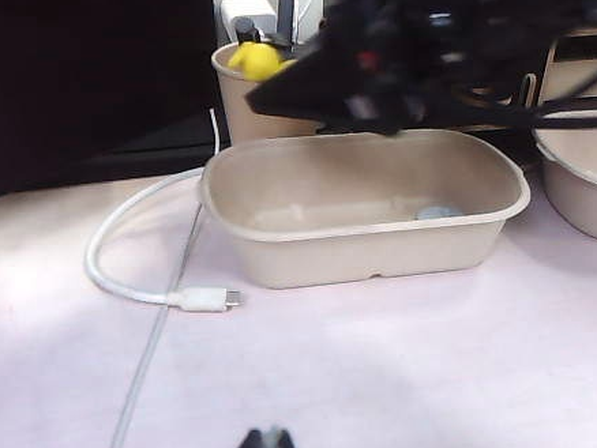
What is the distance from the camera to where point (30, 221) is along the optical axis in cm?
41.2

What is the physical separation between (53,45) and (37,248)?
126 mm

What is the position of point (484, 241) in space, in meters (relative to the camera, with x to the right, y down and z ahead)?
(0.104, 0.010, 0.342)

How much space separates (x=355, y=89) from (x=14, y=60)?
17.6 centimetres

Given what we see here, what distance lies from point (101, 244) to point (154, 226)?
0.034m

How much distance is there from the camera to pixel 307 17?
22.55 inches

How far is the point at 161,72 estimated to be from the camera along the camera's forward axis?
15.31 inches

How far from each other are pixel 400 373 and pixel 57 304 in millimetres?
187

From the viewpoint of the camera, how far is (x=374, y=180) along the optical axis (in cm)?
41.0

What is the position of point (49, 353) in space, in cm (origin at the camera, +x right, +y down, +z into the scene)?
(-12.2, 6.4, 31.6)

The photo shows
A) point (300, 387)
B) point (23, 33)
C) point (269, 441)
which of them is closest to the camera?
point (269, 441)

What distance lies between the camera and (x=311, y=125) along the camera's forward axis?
0.412 m

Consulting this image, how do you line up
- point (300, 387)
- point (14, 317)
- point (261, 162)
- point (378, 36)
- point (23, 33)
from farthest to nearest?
point (261, 162) > point (14, 317) > point (23, 33) > point (300, 387) > point (378, 36)

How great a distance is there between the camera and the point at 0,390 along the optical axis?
29.7 centimetres

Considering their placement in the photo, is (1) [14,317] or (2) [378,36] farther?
(1) [14,317]

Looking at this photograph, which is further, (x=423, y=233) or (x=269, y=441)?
(x=423, y=233)

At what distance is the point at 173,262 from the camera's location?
374mm

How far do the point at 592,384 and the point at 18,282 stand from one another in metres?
0.308

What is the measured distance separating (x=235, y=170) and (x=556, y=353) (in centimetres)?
21.3

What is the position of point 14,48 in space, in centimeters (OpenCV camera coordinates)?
(-14.2, -8.8, 31.7)

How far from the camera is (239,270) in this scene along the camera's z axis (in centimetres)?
36.5

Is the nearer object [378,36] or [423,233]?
[378,36]

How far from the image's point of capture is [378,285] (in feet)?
1.156
